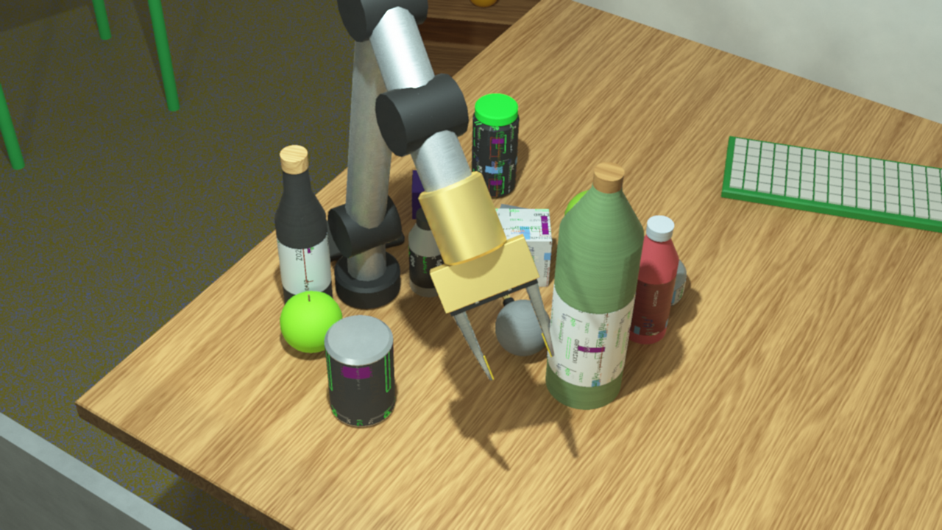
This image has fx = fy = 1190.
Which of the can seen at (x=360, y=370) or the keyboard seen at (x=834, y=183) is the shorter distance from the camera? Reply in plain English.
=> Looks like the can.
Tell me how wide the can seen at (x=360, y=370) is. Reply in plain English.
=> The can seen at (x=360, y=370): about 0.07 m.
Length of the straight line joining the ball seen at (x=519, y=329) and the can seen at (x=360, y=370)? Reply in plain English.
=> Roughly 0.21 m in a straight line.
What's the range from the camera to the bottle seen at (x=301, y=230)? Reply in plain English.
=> I'd say 1.36 m.
